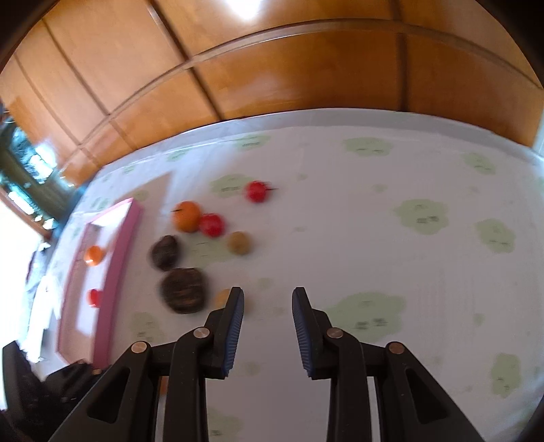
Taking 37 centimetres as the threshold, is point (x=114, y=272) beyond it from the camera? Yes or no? no
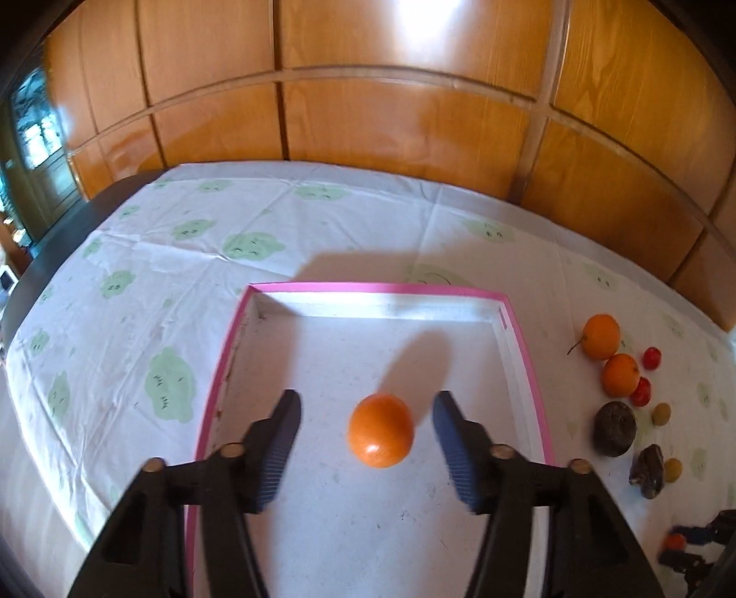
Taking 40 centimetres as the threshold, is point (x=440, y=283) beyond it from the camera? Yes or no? no
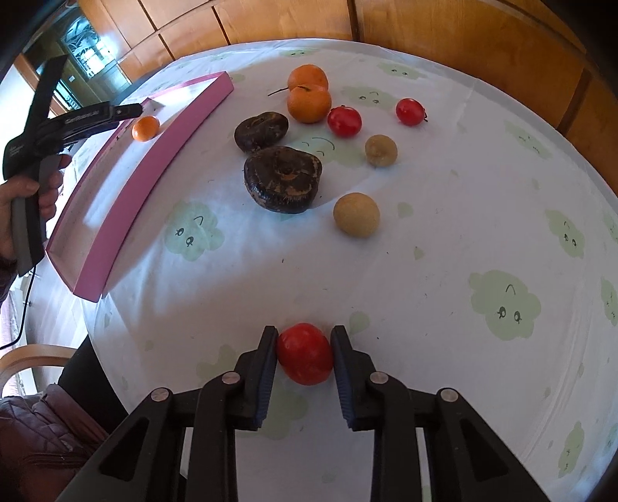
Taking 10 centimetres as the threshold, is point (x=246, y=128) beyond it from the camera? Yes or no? yes
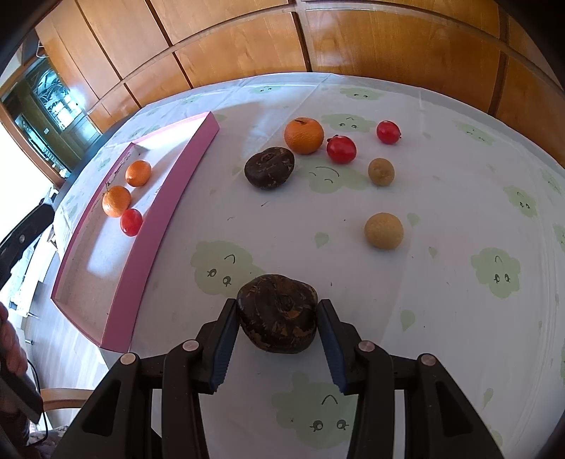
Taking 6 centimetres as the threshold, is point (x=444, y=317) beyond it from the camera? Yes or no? yes
